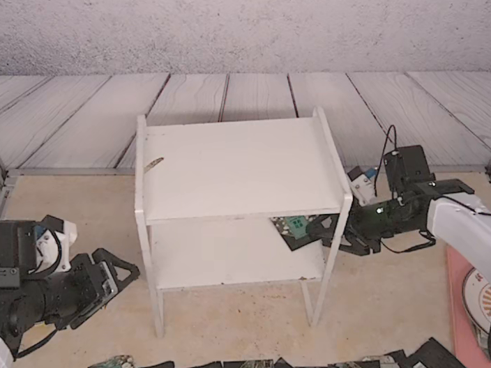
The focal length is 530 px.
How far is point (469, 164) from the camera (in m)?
1.277
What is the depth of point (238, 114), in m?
1.160
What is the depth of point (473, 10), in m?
0.983
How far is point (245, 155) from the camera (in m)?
0.803
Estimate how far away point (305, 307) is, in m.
0.999
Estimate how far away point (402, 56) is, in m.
1.059
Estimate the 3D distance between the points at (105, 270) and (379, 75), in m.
0.723
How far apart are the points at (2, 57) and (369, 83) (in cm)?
75.1
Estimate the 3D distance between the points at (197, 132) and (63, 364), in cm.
47.6
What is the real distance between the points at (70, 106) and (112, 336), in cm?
50.6
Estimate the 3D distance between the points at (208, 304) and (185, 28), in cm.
53.2
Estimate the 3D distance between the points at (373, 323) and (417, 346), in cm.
8.4
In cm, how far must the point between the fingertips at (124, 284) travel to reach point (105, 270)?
9.3
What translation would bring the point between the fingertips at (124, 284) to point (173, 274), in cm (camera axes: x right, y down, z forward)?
6.2, -0.1, 10.0
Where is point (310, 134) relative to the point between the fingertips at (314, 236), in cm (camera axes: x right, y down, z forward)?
-2.5, -16.6, -10.5
